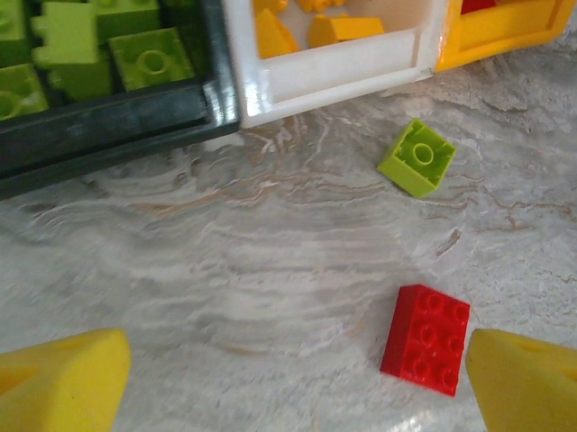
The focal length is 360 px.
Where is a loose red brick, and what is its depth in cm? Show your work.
Position in the image: (426, 340)
Edge pixels: (417, 383), (439, 291)
Span in the image = sqrt((439 - 417)**2 + (383 - 291)**2) = 95 px
Actual span ~ 4.6 cm
Depth = focal length * actual span / span in the image = 360 * 4.6 / 95 = 17.4 cm
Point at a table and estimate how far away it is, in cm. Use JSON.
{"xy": [225, 270], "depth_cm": 17.8}
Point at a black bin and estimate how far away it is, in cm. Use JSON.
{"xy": [108, 126], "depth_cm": 14.2}
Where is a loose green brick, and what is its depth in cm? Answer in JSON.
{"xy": [417, 157], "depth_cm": 20.6}
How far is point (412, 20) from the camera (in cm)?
19.3
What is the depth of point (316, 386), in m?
0.174
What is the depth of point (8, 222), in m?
0.160
